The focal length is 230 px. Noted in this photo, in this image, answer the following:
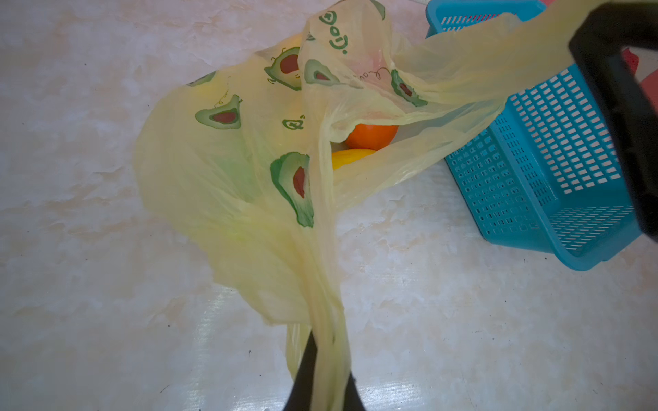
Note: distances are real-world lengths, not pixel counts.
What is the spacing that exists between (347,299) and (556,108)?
460 mm

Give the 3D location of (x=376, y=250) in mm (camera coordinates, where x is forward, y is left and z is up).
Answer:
(297, -67, -59)

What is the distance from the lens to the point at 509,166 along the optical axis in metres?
0.26

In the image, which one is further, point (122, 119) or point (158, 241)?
point (122, 119)

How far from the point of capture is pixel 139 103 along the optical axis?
27.5 cm

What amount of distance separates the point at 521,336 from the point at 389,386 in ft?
0.68

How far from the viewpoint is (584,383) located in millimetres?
320

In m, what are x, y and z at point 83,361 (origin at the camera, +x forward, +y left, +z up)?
(0.201, 0.211, -0.132)

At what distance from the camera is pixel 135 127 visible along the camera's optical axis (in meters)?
0.27

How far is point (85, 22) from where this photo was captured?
11.28 inches

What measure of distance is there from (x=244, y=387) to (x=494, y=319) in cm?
32.1

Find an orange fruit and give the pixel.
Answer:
(372, 136)

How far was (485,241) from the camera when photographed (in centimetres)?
34.4

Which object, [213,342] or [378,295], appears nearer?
[213,342]

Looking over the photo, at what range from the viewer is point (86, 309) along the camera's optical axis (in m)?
0.21

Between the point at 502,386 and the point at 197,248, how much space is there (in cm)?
39.9

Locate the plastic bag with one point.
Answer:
(228, 170)

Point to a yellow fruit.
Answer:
(350, 156)

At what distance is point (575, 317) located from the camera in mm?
347

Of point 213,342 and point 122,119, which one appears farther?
point 122,119
